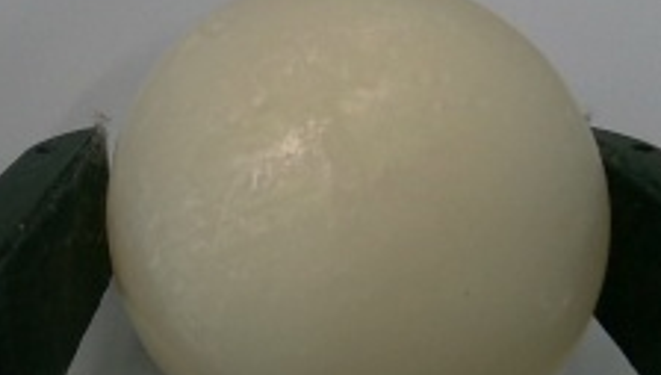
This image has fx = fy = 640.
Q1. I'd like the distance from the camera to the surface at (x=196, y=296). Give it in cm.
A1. roughly 6.9 centimetres

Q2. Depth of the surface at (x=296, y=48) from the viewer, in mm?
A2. roughly 73 millimetres

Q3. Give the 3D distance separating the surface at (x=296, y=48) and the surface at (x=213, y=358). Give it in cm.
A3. roughly 3.5 centimetres

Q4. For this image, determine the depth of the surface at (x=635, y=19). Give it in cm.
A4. roughly 13.1 centimetres

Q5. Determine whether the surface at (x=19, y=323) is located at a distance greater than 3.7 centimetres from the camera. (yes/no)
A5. yes

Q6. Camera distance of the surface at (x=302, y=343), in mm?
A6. roughly 67 millimetres

